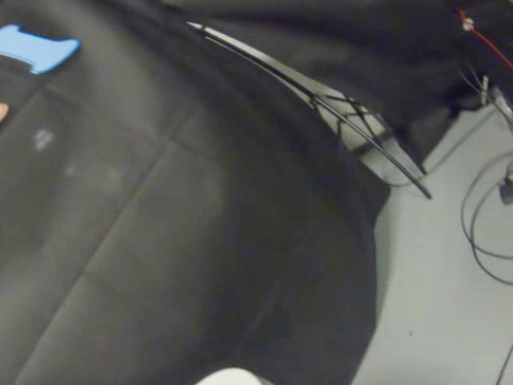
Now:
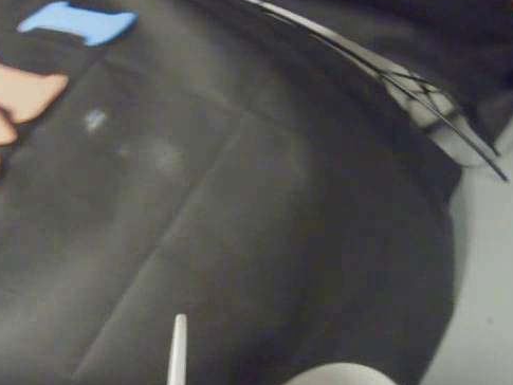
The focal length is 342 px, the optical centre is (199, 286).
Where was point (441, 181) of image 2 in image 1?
[368, 201]
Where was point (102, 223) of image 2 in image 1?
[33, 249]
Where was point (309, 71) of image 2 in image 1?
[237, 99]
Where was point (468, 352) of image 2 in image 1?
[389, 365]
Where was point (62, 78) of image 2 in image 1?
[4, 107]
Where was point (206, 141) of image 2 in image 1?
[131, 170]
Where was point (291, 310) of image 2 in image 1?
[209, 329]
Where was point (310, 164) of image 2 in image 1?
[229, 191]
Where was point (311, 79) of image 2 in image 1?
[238, 107]
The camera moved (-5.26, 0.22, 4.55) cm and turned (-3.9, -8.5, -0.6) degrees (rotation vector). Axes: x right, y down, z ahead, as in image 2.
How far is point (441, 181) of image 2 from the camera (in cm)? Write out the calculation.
Match in image 1: (368, 201)
Lens distortion: too large to triangulate
Depth ≈ 62.9 cm
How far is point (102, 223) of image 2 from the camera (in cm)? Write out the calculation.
Match in image 1: (33, 249)
Lens distortion: too large to triangulate
Depth ≈ 60.0 cm
